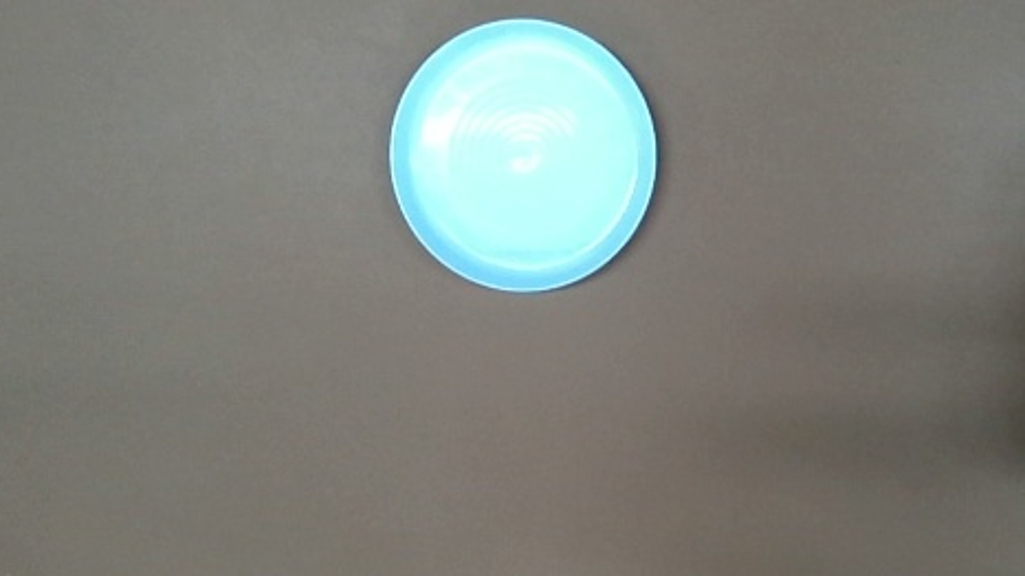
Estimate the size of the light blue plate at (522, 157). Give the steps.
True size ≈ 18.4 cm
Edge pixels: (523, 20), (523, 291)
Apparent size = 291 − 20 = 271 px
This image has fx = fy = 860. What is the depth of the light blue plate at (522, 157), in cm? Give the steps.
Depth = focal length × true size ÷ apparent size = 860 × 18.4 ÷ 271 = 58.4 cm
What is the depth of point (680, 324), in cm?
61.6
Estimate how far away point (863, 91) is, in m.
0.58
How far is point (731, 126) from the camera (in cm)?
59.1
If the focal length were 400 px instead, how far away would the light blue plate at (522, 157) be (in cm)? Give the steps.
Depth = focal length × true size ÷ apparent size = 400 × 18.4 ÷ 271 = 27.2 cm
